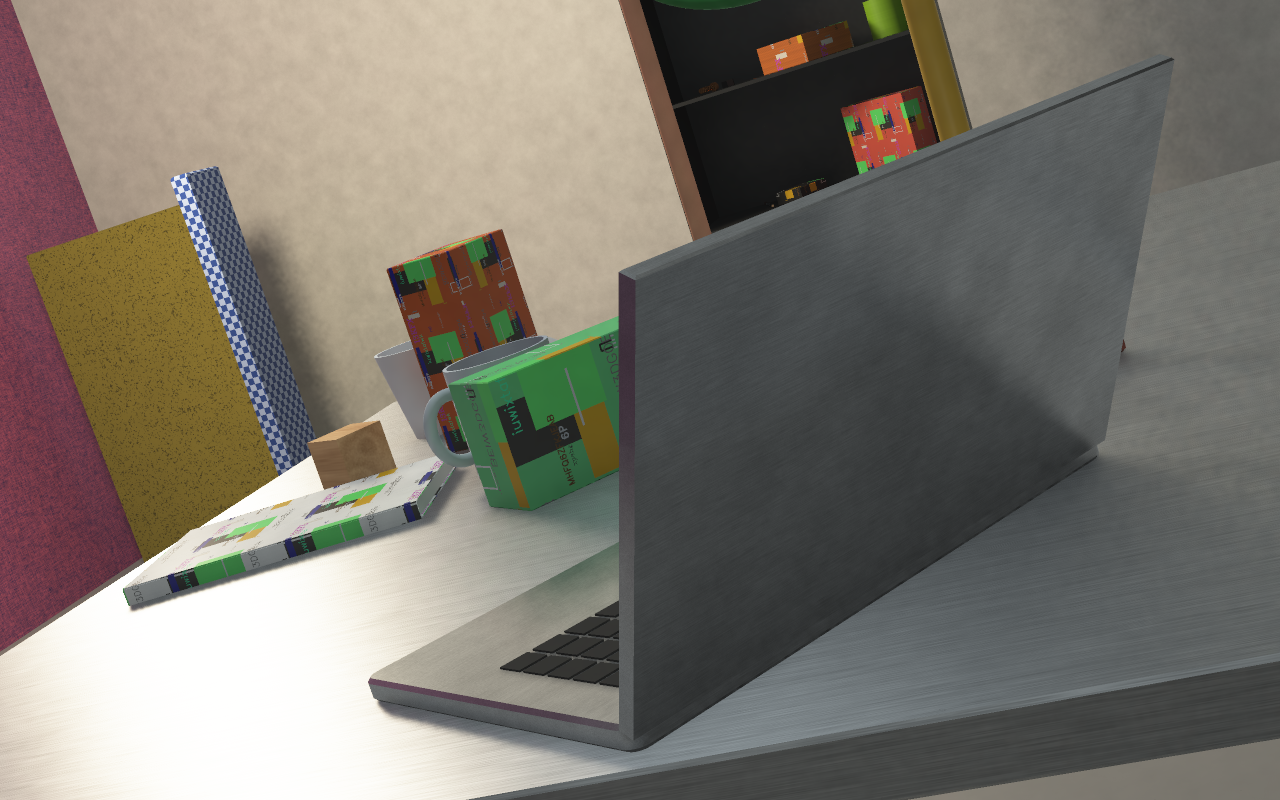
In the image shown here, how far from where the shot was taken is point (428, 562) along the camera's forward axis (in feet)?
3.33

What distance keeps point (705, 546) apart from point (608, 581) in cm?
22.2

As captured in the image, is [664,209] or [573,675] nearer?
[573,675]

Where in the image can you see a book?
(293, 528)

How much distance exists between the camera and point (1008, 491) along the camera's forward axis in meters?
0.74

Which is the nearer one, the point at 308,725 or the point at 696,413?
the point at 696,413

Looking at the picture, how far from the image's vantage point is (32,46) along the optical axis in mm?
5034

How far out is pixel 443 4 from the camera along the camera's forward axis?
15.475 ft

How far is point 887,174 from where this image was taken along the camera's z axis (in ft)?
1.90

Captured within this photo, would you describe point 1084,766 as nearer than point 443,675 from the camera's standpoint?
Yes

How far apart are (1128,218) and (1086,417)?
0.335ft

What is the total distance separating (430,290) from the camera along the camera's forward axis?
1333 millimetres

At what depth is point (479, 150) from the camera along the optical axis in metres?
4.80

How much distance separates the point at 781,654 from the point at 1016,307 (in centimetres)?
17.8

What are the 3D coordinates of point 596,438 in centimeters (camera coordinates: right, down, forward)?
(-3.0, 2.6, 109.0)

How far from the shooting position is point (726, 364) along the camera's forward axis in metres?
0.56

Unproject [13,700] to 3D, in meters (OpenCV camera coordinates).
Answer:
(-0.393, 0.188, 1.005)

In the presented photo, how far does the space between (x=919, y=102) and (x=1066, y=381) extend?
259.8 cm
